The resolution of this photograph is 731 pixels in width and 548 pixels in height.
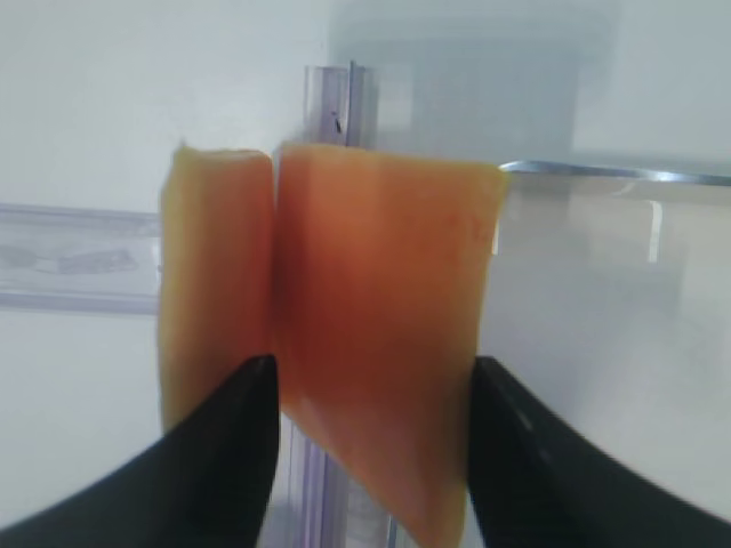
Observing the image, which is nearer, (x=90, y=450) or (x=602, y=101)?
(x=602, y=101)

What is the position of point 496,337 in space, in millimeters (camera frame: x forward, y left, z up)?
(196, -45, -31)

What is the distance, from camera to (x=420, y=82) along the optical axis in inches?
6.80

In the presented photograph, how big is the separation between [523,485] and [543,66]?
13.1 cm

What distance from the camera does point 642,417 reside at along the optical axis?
20.2 cm

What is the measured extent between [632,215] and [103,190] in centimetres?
17.2

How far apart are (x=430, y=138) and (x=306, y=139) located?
3.9 cm

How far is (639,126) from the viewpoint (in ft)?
0.575

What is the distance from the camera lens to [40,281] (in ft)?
0.620

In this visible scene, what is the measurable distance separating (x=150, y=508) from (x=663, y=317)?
0.592 feet

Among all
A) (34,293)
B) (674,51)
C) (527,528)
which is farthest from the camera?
(34,293)

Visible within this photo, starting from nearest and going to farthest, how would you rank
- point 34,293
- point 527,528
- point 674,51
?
point 527,528, point 674,51, point 34,293

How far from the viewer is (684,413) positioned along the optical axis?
0.662ft

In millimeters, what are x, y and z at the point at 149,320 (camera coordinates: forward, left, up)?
(193, 75, -24)

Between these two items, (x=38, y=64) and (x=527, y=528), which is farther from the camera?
(x=38, y=64)

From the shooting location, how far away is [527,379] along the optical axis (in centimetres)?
19.9

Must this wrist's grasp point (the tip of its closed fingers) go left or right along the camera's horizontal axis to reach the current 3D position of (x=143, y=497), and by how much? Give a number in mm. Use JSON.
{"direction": "left", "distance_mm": 28}

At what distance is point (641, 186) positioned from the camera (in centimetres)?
18.2

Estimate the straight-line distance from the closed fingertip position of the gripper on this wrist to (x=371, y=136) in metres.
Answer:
0.084

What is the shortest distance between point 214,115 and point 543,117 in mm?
102

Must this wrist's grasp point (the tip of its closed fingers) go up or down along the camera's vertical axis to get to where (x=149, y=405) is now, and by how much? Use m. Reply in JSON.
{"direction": "down", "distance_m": 0.028}

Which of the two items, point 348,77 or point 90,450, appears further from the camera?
point 90,450

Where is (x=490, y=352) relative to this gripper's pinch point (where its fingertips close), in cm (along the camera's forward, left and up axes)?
(7.6, -4.2, -0.8)

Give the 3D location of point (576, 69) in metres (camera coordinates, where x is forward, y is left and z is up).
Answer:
(0.171, -0.064, 0.055)

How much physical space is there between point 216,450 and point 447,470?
0.195ft

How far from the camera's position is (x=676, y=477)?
20.8 cm

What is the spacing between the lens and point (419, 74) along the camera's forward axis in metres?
0.172
